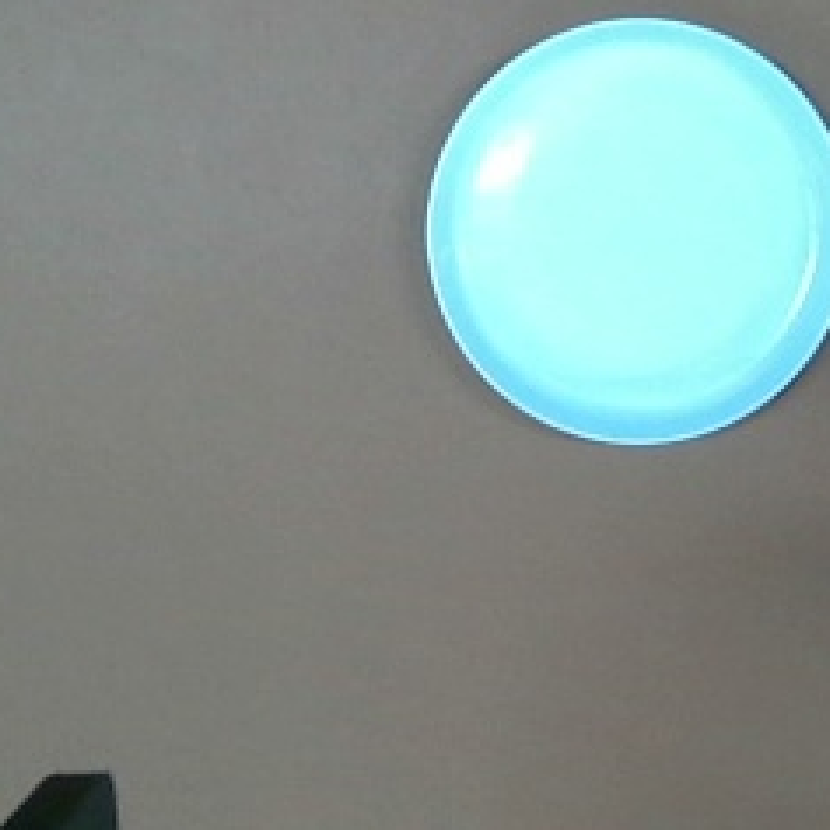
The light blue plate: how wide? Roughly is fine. 19cm.
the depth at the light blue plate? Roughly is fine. 60cm.
